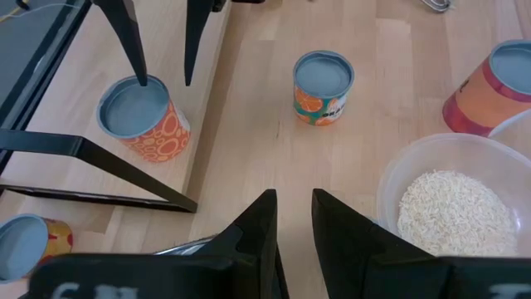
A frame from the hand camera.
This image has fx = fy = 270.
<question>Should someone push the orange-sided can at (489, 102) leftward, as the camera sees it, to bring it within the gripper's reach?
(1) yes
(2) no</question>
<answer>1</answer>
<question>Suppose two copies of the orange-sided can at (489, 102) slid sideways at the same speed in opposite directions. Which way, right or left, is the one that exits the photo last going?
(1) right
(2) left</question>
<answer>2</answer>
